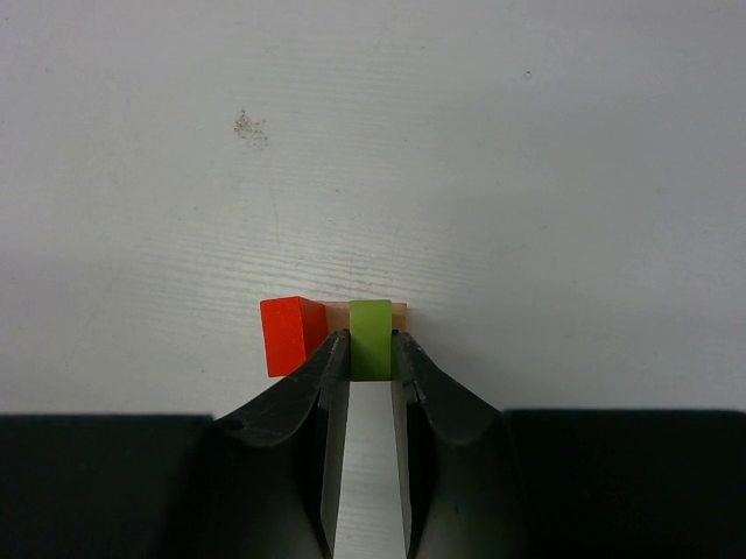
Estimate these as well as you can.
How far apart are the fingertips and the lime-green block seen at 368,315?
Around 0.4 inches, I'd say.
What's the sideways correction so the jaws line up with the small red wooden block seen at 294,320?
Estimate: 0.9 inches left.
